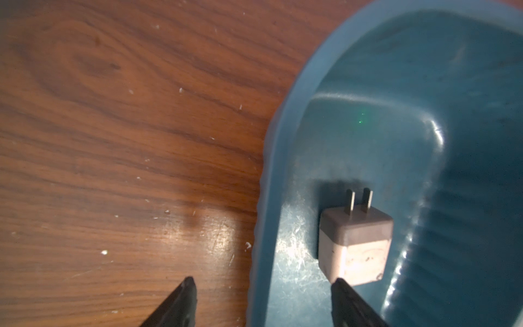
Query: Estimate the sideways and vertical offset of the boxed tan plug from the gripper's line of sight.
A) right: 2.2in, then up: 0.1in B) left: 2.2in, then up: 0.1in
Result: A
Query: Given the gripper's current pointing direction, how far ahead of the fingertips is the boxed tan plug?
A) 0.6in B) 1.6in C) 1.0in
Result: A
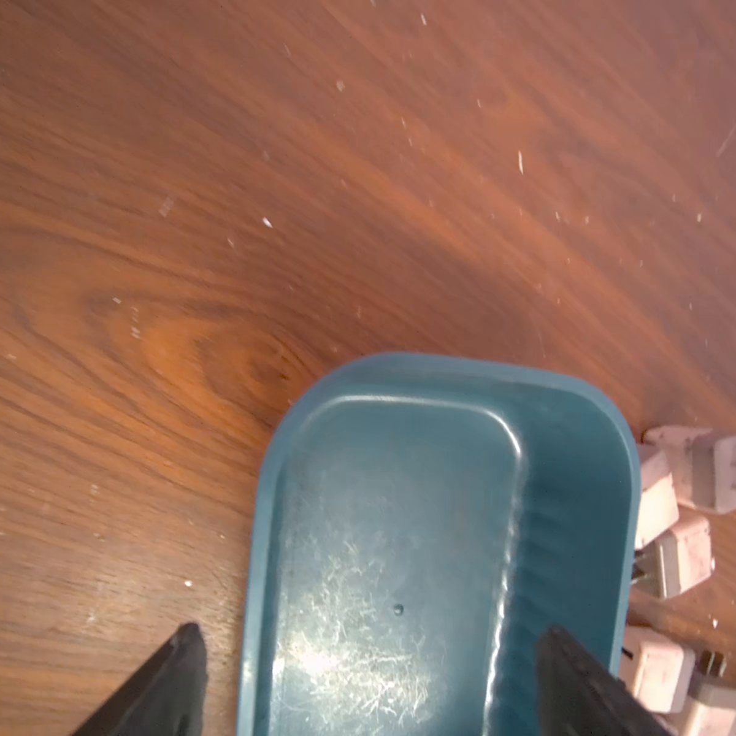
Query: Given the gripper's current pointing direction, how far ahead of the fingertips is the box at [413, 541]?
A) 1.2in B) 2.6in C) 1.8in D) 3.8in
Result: D
